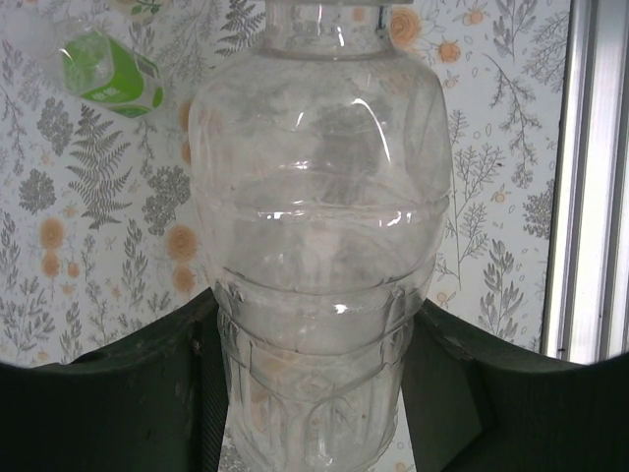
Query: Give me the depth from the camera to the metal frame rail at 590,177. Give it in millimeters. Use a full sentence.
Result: The distance between the lens and the metal frame rail at 590,177 is 337 mm.
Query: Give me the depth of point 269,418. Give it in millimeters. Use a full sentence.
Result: The distance between the lens and point 269,418 is 110 mm.
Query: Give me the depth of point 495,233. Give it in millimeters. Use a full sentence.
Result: The distance between the lens and point 495,233 is 358 mm.
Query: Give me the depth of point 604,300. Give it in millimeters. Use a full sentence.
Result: The distance between the lens and point 604,300 is 336 mm.
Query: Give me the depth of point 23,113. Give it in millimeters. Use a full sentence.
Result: The distance between the lens and point 23,113 is 507 mm.
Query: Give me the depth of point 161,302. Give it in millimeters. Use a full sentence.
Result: The distance between the lens and point 161,302 is 455 mm.
